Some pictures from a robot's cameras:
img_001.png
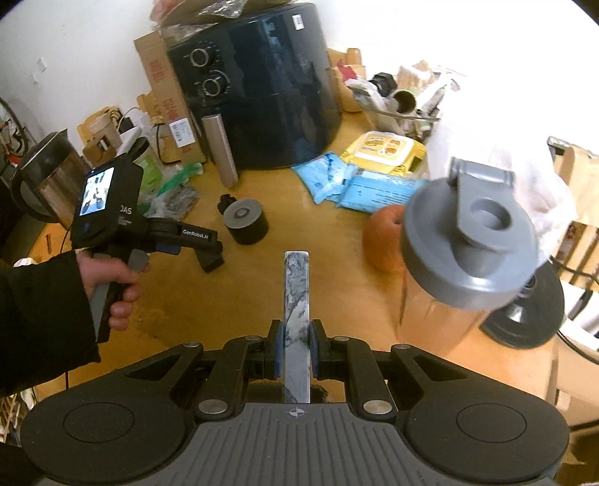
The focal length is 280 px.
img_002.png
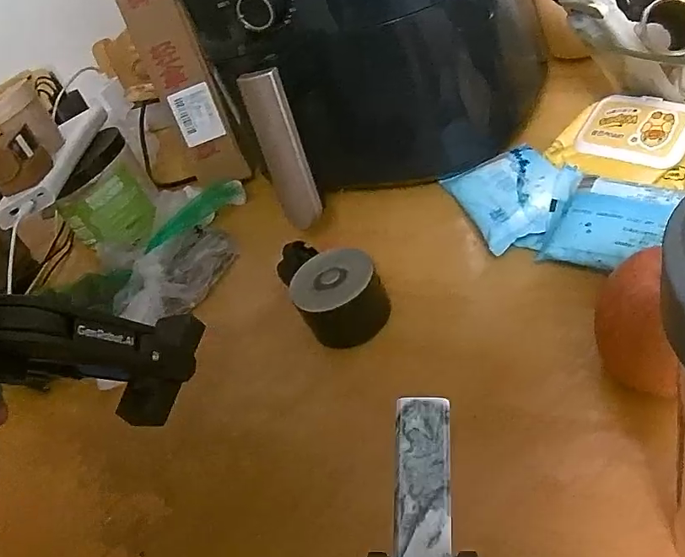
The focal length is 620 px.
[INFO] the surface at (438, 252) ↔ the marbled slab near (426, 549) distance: 34.6 centimetres
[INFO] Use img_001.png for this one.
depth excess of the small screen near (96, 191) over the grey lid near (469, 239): 12.6 centimetres
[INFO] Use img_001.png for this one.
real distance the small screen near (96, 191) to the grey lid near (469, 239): 30.8 centimetres
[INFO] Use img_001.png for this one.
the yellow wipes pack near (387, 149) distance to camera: 39.8 centimetres
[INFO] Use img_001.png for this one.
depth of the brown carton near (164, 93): 42.6 centimetres
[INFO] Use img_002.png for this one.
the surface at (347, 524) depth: 32.1 centimetres
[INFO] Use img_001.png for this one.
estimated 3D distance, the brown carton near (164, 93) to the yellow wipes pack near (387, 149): 42.1 centimetres
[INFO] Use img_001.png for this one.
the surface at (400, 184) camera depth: 35.1 centimetres
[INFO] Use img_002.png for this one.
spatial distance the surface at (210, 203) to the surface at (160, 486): 28.8 centimetres
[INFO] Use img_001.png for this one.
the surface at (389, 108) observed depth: 35.9 centimetres
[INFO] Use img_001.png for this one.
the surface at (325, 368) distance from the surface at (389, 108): 39.7 centimetres
